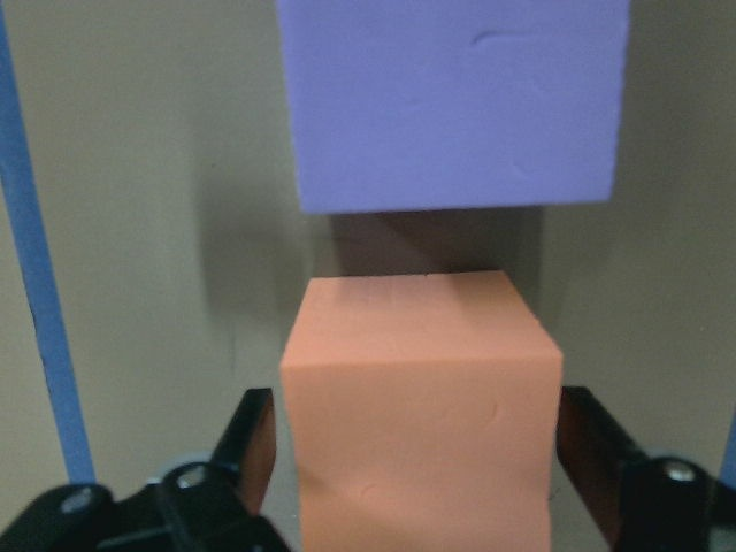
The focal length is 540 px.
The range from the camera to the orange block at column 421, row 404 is 12 centimeters.
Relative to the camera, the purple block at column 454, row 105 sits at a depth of 10 centimeters.
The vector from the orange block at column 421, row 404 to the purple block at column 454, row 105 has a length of 6 centimeters.
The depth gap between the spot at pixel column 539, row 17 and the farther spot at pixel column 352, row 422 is 3 centimeters.
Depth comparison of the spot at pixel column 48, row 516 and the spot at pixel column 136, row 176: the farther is the spot at pixel column 136, row 176.
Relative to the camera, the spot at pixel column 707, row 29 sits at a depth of 15 centimeters.
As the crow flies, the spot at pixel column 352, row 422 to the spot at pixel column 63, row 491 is 6 centimeters.
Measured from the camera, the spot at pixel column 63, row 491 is 10 centimeters away.
